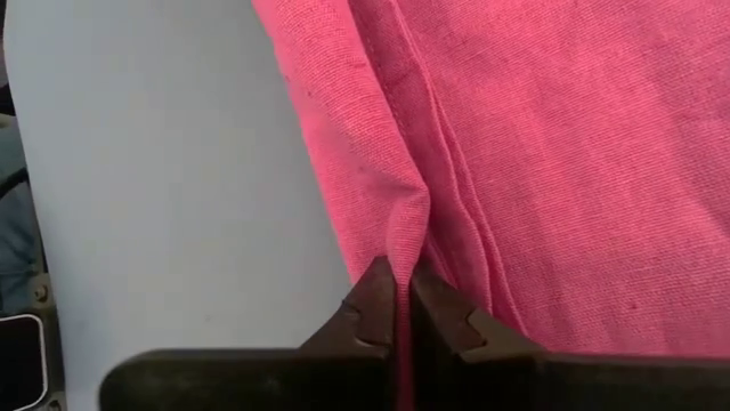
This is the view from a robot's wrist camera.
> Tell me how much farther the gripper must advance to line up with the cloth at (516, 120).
16mm
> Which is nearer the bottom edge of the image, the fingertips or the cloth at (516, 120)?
The fingertips
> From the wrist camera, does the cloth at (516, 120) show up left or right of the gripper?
Right
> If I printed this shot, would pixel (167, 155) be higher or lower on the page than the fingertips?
Higher
